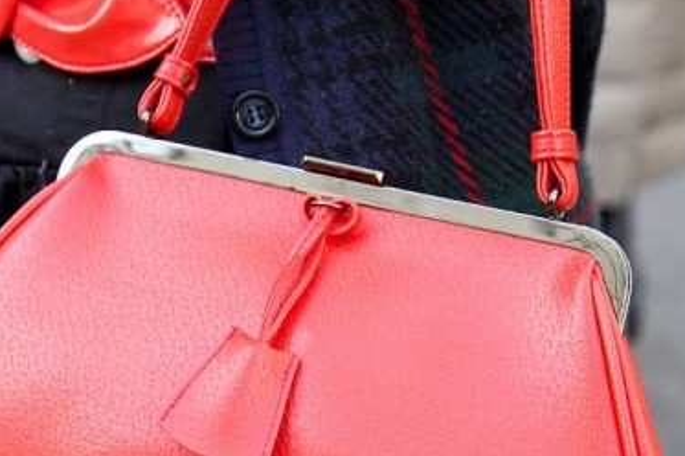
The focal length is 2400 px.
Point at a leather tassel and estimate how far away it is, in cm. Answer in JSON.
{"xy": [254, 363], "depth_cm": 85.7}
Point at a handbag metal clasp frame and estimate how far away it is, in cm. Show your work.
Location: (368, 197)
Edges: (87, 136), (627, 258)
Apparent size = √((627 - 87)² + (258 - 136)²) = 554 px
Physical size ≈ 20.7 cm
Depth = focal length × physical size / apparent size = 2400 × 20.7 / 554 = 89.7 cm
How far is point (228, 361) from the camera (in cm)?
85.9
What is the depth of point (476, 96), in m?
0.948
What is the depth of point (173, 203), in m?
0.904
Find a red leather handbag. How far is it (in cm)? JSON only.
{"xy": [302, 421], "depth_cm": 86.0}
